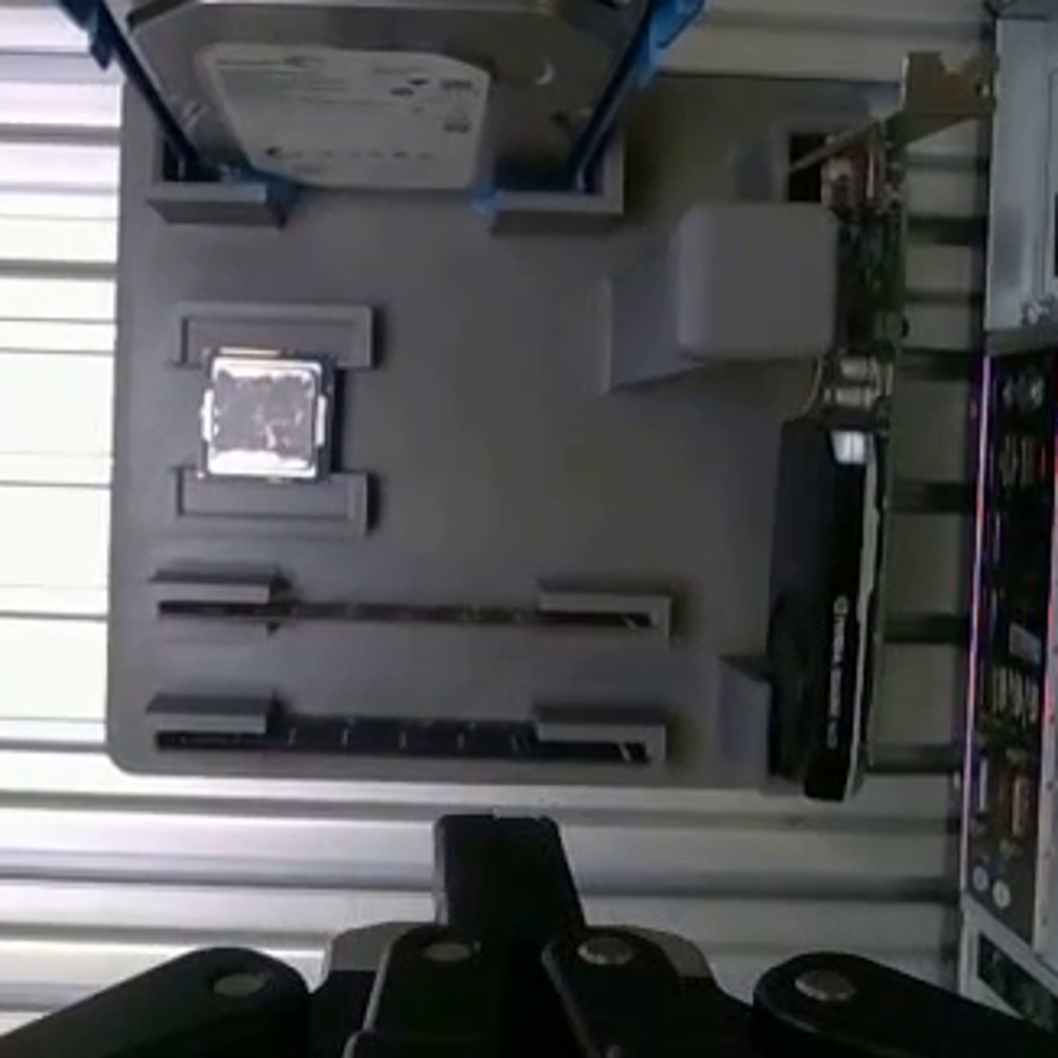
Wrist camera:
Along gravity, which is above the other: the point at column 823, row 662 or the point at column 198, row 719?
point at column 823, row 662

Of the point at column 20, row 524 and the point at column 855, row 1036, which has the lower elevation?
point at column 20, row 524

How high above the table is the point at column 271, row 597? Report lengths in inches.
0.9

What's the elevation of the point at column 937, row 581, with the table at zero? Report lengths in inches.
0.0

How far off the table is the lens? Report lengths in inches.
14.9

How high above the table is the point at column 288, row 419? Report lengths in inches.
0.7

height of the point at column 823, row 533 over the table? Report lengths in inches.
3.0

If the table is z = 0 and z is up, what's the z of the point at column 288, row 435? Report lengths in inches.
0.8

